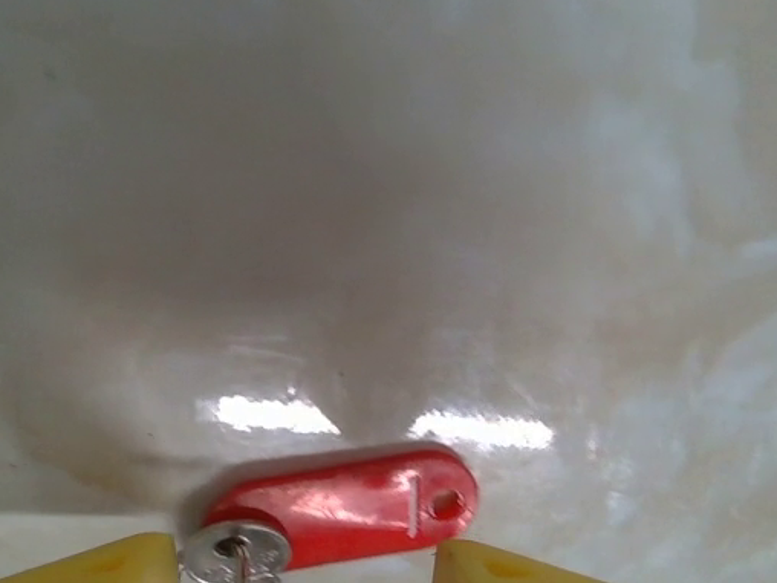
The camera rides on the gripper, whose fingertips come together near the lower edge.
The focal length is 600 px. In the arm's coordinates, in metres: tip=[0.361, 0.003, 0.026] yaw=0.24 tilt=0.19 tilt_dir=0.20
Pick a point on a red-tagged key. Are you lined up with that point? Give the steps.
Red-tagged key: at (343, 510)
Spot straight below the gripper: (296, 522)
Offset right in the image ~ 0.009 m
Offset up in the image ~ 0.002 m
Image right, in the arm's axes = (cos(yaw), sin(yaw)) = (cos(0.24), sin(0.24)) = (0.971, 0.238)
Image up, in the arm's axes = (-sin(yaw), cos(yaw)) = (-0.238, 0.971)
Move = offset right * image right + offset up * image up = 0.009 * (0.971, 0.238) + 0.002 * (-0.238, 0.971) = (0.008, 0.004) m
Target = tip + move = (0.361, 0.003) + (0.008, 0.004) = (0.369, 0.007) m
Distance to move = sqrt(0.008**2 + 0.004**2) = 0.009 m
Lined up (within 0.02 m)? 0.009 < 0.02, so yes
